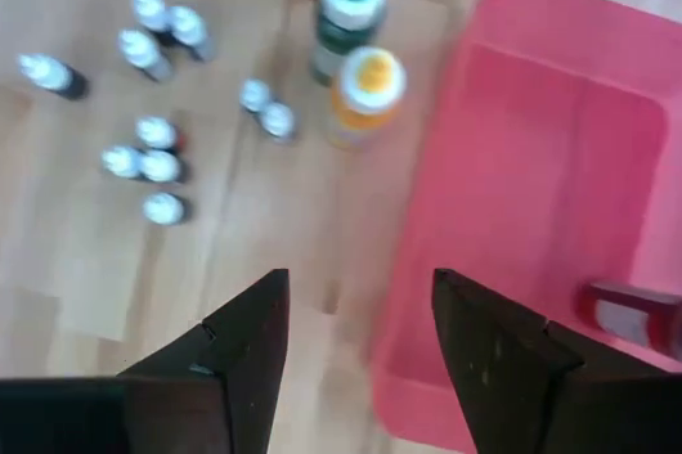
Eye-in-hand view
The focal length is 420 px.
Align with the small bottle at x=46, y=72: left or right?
Left

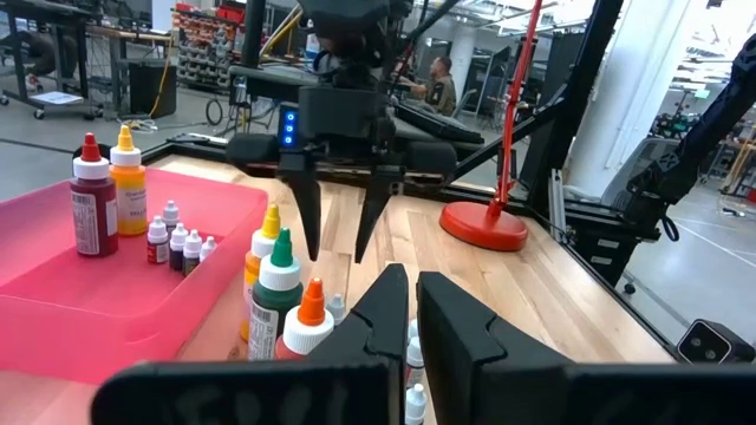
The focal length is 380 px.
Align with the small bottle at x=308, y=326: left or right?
Left

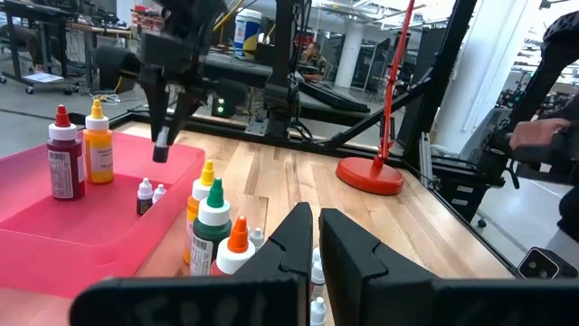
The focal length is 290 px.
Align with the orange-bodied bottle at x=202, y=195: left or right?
Left

